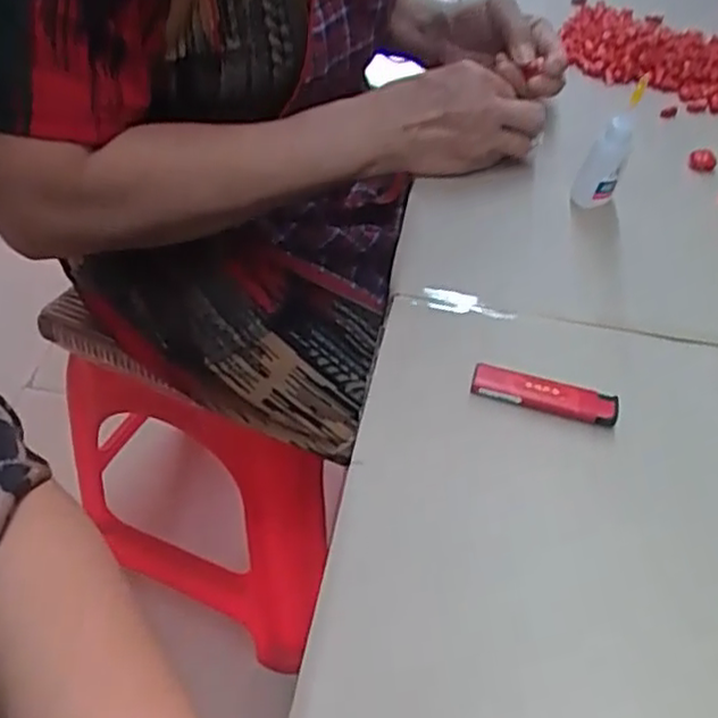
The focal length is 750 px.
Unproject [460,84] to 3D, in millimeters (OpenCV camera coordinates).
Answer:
(71, -192, 524)

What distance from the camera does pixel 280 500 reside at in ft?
2.902

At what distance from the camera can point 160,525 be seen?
98.3 centimetres

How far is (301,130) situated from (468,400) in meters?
0.231

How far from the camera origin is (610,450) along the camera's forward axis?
376mm

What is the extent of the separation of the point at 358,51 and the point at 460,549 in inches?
16.24

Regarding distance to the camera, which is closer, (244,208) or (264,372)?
(244,208)

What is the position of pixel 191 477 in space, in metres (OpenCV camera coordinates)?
(-0.203, 0.144, 0.906)

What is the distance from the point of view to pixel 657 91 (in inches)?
25.34

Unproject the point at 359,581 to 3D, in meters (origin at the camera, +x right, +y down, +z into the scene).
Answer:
(0.000, 0.094, 0.315)

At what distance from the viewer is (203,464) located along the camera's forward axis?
88.0cm

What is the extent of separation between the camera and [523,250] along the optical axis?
63.4 centimetres

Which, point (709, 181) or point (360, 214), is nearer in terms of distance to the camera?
point (709, 181)

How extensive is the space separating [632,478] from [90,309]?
1.793ft

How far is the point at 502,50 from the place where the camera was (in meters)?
0.574

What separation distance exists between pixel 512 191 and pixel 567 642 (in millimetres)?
368

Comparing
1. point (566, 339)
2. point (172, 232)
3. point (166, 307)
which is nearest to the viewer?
point (566, 339)

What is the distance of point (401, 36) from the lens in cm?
68.4

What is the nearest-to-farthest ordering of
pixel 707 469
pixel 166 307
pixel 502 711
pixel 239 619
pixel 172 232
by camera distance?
pixel 502 711
pixel 707 469
pixel 172 232
pixel 166 307
pixel 239 619

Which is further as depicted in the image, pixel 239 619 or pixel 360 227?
pixel 239 619

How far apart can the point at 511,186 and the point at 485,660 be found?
0.377 meters

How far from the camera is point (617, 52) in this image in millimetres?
674

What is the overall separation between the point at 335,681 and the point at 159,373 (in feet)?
1.502
